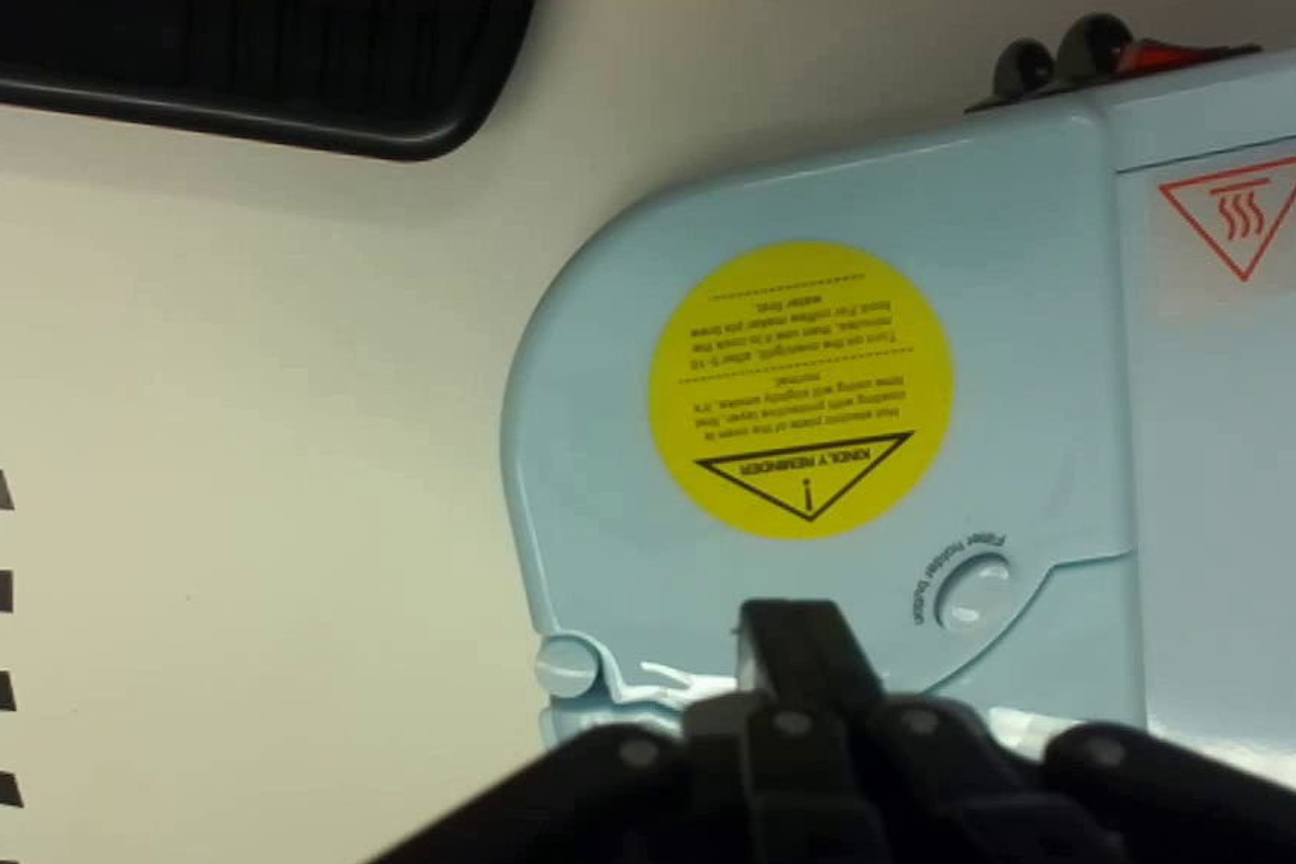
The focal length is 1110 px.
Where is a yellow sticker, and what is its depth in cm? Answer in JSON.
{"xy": [802, 390], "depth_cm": 23.8}
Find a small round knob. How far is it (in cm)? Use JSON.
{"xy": [569, 666], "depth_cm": 26.2}
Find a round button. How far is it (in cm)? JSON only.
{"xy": [973, 593], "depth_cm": 24.8}
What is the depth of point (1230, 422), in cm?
23.9
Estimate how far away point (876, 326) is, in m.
0.233
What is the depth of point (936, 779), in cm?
11.7
